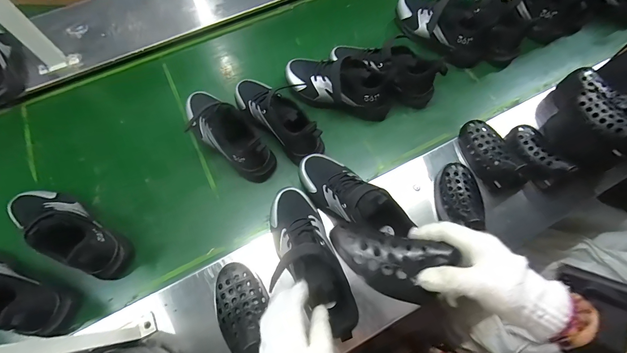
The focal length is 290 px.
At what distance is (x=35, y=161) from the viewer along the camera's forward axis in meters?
0.631

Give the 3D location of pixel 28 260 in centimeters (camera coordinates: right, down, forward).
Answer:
(-52.1, 15.5, 53.8)

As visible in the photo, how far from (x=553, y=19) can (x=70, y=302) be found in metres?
1.220

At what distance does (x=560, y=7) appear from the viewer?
0.721m

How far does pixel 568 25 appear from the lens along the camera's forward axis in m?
0.764

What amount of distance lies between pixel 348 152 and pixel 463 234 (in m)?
0.384

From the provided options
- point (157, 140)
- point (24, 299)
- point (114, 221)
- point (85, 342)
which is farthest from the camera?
point (157, 140)

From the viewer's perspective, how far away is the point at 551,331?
0.275 m

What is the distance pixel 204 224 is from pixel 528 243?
76.8 centimetres

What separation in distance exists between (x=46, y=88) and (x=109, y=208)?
367 mm

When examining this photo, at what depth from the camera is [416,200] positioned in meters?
0.588

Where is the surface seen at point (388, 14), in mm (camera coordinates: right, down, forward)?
(206, -449, 812)

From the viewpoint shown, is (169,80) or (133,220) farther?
(169,80)

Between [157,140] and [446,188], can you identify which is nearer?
[446,188]

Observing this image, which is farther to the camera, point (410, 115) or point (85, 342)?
point (410, 115)

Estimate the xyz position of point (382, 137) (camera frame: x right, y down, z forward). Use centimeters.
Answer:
(16.8, -9.4, 71.3)

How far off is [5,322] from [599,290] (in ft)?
2.416

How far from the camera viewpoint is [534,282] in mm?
288

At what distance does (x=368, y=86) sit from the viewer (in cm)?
61.1

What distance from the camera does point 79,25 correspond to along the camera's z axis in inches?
29.83

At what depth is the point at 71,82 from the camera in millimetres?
711

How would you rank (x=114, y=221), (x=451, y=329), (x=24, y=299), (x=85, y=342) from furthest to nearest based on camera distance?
(x=451, y=329) → (x=114, y=221) → (x=24, y=299) → (x=85, y=342)

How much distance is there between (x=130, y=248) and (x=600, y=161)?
924mm
